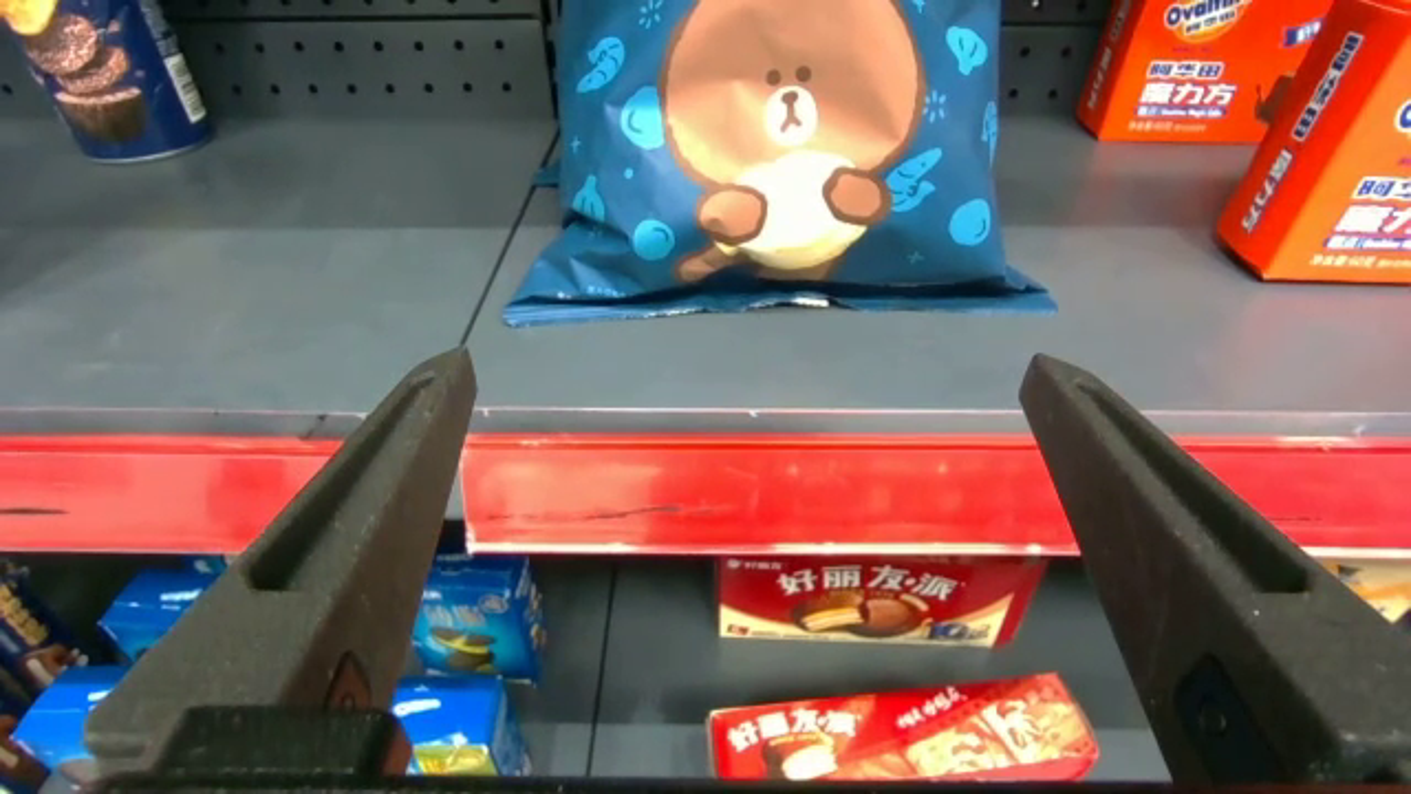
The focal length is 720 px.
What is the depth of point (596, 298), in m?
0.283
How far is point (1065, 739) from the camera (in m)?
0.446
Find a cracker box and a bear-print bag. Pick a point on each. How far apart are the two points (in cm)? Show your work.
Cracker box: pixel (885, 598), depth ≈ 57.8 cm
Bear-print bag: pixel (781, 140), depth ≈ 23.9 cm
Difference in the image plane ≈ 27.7 cm
Depth difference = 57.8 - 23.9 = 33.9 cm
Total distance = sqrt(difference in the image plane^2 + depth difference^2) = sqrt(27.7^2 + 33.9^2) = 43.8 cm
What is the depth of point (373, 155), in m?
0.417
